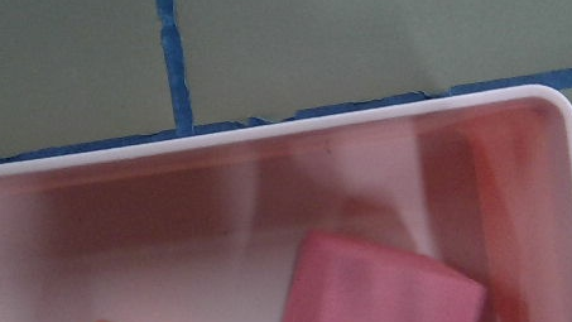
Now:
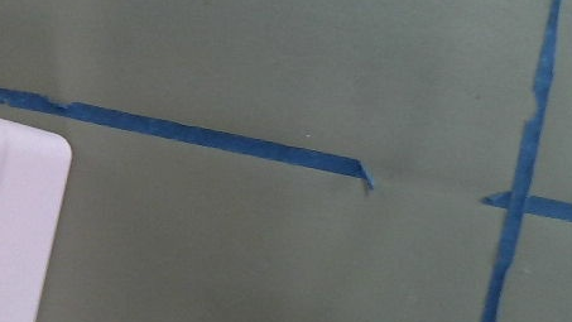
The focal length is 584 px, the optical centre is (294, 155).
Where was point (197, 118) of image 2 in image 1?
out of view
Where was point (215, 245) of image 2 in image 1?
out of view
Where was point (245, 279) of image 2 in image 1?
out of view
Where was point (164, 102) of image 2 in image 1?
[551, 53]
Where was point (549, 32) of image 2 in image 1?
out of view
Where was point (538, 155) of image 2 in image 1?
out of view
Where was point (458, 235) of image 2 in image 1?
out of view
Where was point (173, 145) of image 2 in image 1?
out of view
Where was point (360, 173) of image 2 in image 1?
out of view
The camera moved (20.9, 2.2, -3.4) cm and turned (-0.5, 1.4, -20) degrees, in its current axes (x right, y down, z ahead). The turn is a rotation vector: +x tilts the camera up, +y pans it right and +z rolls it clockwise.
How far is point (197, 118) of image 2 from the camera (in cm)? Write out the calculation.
Same point in image 1: out of view, so can't triangulate
Depth by eye ≈ 33.4 cm
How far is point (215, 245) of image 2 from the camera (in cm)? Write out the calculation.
Same point in image 1: out of view, so can't triangulate
Depth by eye ≈ 33.3 cm
